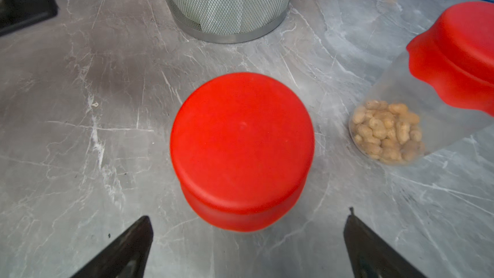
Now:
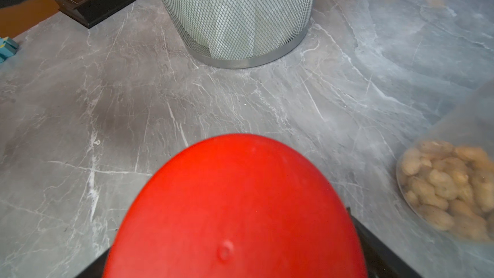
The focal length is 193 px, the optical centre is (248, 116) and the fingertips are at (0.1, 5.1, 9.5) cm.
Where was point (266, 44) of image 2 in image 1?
[252, 22]
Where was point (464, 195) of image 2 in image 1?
[390, 135]
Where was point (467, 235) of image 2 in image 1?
[389, 157]
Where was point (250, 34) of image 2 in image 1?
[239, 12]
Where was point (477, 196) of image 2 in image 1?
[398, 134]
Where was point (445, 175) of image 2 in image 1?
[379, 120]
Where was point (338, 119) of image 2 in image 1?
[309, 87]
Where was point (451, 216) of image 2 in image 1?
[381, 147]
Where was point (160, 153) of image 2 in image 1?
[159, 113]
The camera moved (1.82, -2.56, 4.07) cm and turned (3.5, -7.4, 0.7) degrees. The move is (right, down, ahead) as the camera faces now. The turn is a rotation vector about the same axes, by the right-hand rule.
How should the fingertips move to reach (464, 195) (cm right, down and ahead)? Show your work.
In image 1: (390, 135)
Lens distortion: small, but non-square pixels can throw off triangulation
Depth by eye ≈ 12.3 cm
Right of the camera ≈ 13.8 cm
Down from the camera ≈ 4.7 cm
Offset = (right, down, depth) - fingertips = (13.8, 4.7, 12.3) - (0.1, 5.1, 9.5) = (13.7, -0.4, 2.8) cm
Would the fingertips close on that exact spot? no
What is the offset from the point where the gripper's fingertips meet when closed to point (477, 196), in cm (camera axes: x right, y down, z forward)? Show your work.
In image 1: (398, 134)
Lens distortion: small, but non-square pixels can throw off triangulation
Depth by eye ≈ 11.9 cm
Right of the camera ≈ 14.1 cm
Down from the camera ≈ 4.6 cm
Offset = (right, down, depth) - fingertips = (14.1, 4.6, 11.9) - (0.1, 5.1, 9.5) = (14.0, -0.5, 2.4) cm
Would the fingertips close on that exact spot? no
